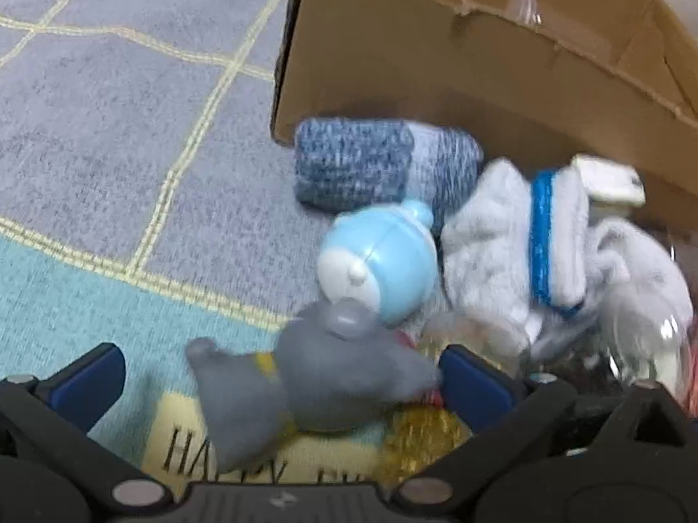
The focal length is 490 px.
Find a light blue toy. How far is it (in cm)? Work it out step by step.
Position in the image: (377, 257)
Endpoints: (317, 271), (436, 259)
Span in pixels = √((436 − 317)² + (271 − 259)²) = 120 px
Real span ≈ 4.5 cm
Distance from the camera = focal length × real span / span in pixels = 490 × 4.5 / 120 = 18.4 cm
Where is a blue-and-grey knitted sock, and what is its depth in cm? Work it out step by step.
Position in the image: (348, 163)
Endpoints: (296, 155), (474, 185)
Span in pixels = √((474 − 296)² + (185 − 155)²) = 181 px
Real span ≈ 7.5 cm
Distance from the camera = focal length × real span / span in pixels = 490 × 7.5 / 181 = 20.3 cm
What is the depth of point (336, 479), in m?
0.163
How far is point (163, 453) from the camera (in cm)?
16.0
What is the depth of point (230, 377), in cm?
14.4
